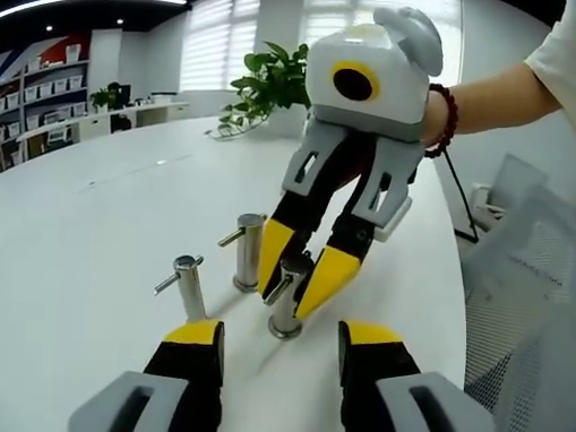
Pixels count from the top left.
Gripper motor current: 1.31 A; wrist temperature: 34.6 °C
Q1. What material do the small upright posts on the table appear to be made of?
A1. Shiny metal

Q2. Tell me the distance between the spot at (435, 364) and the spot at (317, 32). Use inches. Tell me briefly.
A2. ~115.0 inches

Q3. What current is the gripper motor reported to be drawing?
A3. 1.31 A

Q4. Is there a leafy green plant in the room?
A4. Yes, there is

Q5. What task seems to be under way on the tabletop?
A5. A hand-held gripper is grasping one of the small upright pieces on the table.

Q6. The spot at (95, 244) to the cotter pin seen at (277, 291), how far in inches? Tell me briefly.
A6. ~8.8 inches

